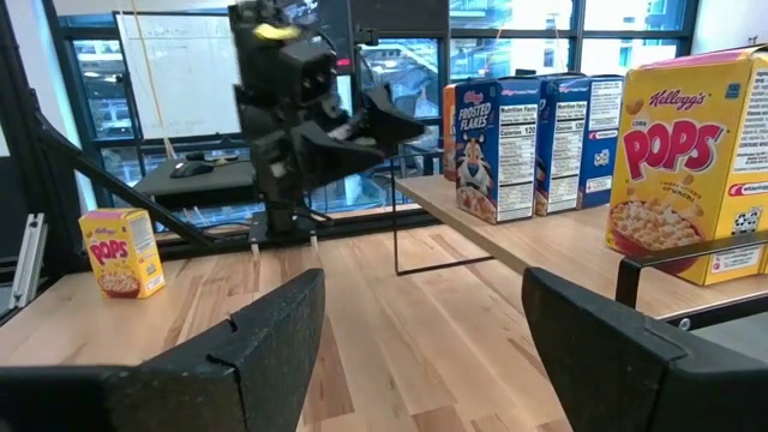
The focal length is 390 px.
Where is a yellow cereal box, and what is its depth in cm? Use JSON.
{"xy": [118, 234], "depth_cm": 52.2}
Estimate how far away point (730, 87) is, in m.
0.192
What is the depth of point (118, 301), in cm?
54.5
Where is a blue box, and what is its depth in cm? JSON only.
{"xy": [564, 85], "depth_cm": 32.6}
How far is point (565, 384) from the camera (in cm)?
8.5
